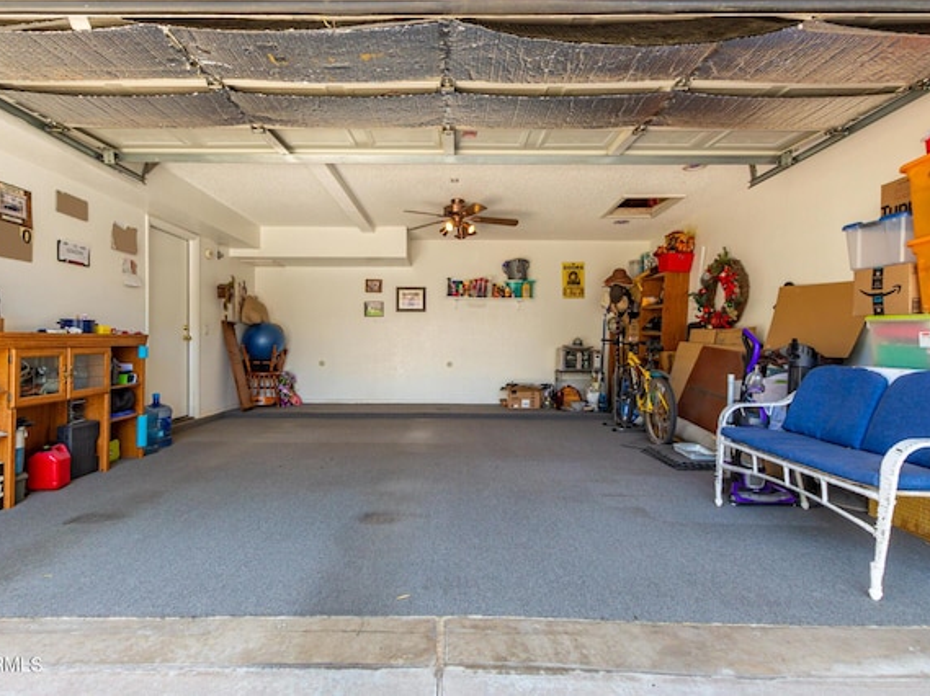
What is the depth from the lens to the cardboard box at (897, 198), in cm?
269.9
